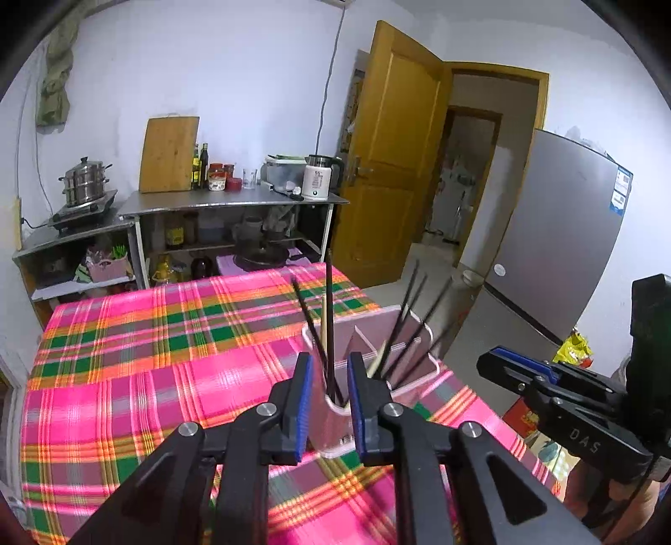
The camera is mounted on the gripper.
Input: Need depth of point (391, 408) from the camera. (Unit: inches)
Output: 3.1 in
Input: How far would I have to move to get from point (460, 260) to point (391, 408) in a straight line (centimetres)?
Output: 326.1 cm
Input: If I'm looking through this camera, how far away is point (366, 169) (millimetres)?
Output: 1445 mm
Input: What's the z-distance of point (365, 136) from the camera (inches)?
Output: 51.8 in
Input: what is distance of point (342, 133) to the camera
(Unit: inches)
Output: 63.1 in
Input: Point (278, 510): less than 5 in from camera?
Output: no
